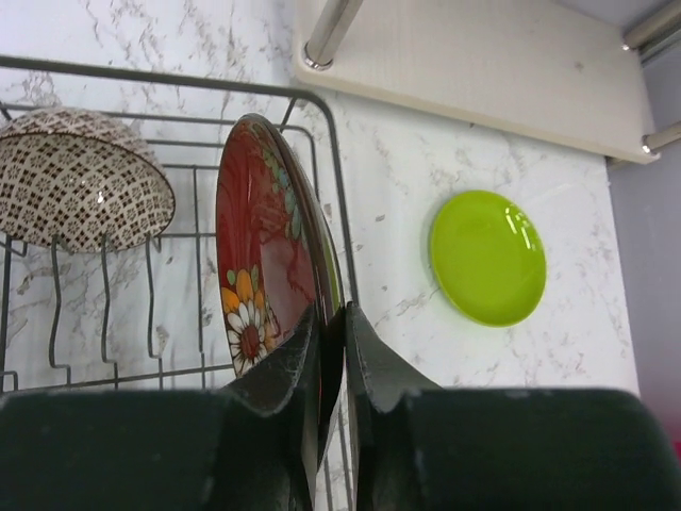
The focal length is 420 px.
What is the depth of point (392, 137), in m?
0.46
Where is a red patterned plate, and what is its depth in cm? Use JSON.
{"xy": [261, 266], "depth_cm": 22.0}
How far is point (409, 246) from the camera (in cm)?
43.6
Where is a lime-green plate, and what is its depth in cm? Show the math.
Location: (487, 256)
Edges: (456, 196), (519, 321)
Size in the image = √((519 - 456)² + (321 - 196)²) = 140 px
Physical size ≈ 15.0 cm
Depth = focal length · physical size / size in the image = 420 · 15.0 / 140 = 45.0 cm
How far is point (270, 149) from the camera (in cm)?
18.5
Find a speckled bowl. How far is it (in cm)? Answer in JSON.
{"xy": [80, 181], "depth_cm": 26.5}
